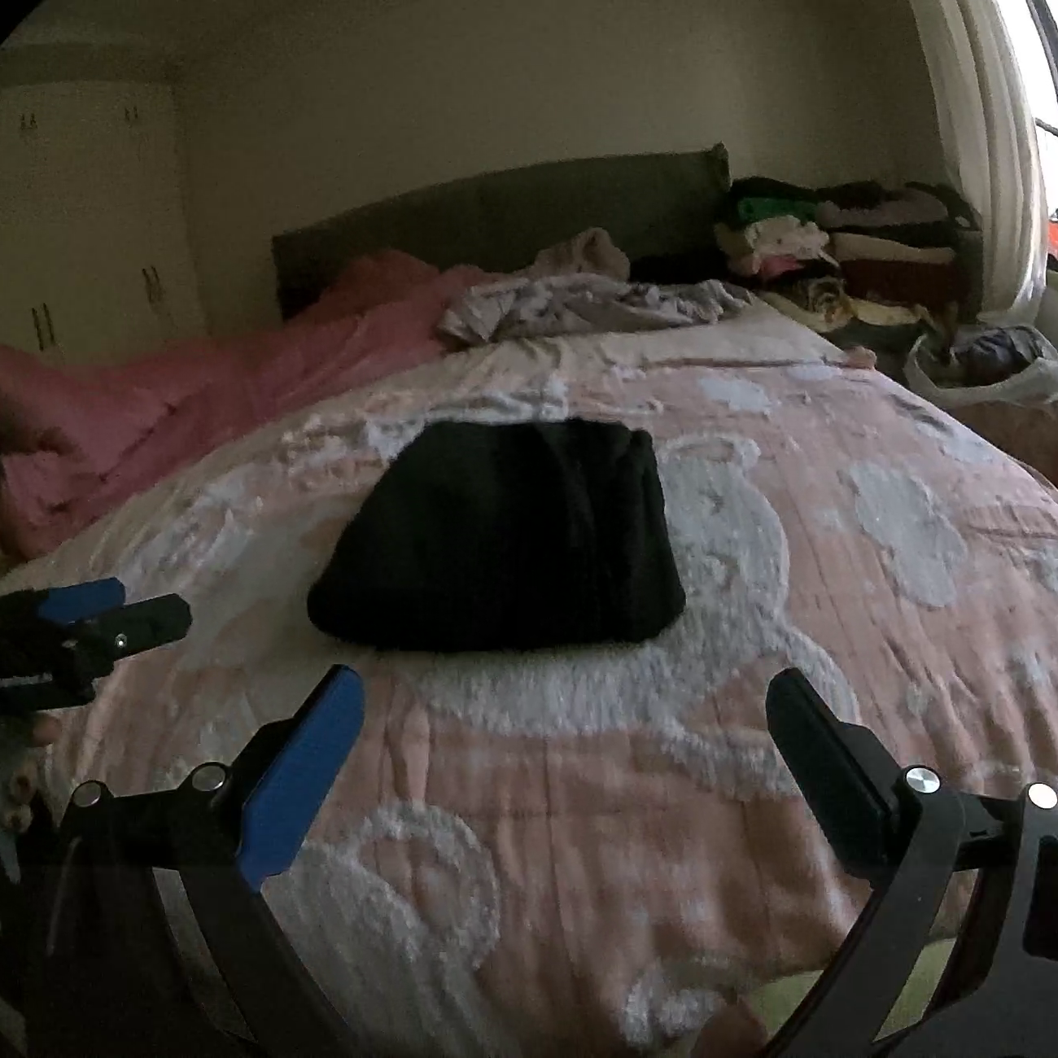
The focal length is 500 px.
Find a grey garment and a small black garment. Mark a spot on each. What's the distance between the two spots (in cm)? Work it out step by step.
Grey garment: at (549, 306), depth: about 109.5 cm
Small black garment: at (526, 534), depth: about 26.3 cm
Gap in the image plane: about 53.7 cm
Depth gap = 109.5 - 26.3 = 83.2 cm
Distance = sqrt(gap in the image plane^2 + depth gap^2) = sqrt(53.7^2 + 83.2^2) = 99.0 cm
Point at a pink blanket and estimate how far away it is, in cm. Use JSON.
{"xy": [377, 332], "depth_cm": 102.0}
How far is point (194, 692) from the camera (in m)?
0.246
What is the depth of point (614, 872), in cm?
16.1
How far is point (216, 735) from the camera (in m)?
0.222
